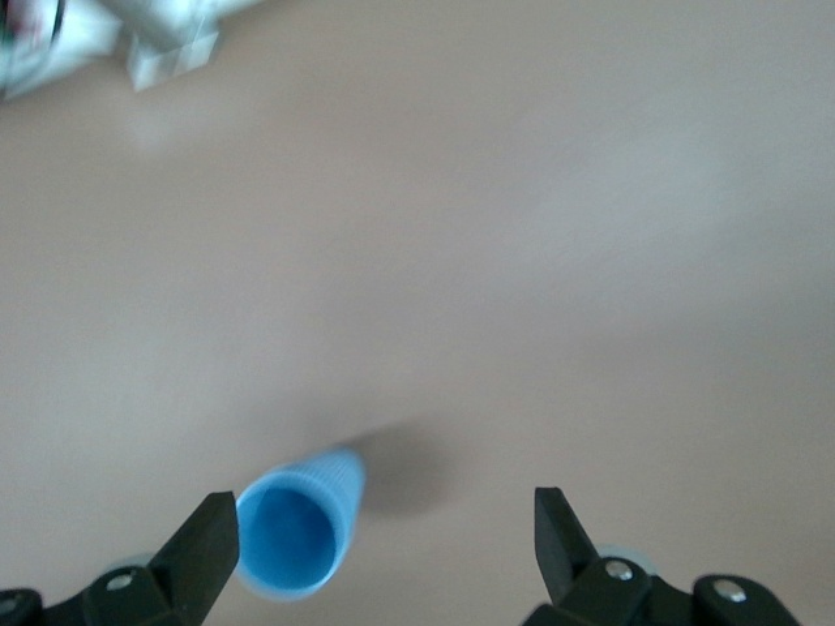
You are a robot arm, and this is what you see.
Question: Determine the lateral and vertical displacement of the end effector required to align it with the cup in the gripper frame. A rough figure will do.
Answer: left by 8 cm, then down by 15 cm

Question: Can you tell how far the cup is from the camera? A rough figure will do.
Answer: about 38 cm

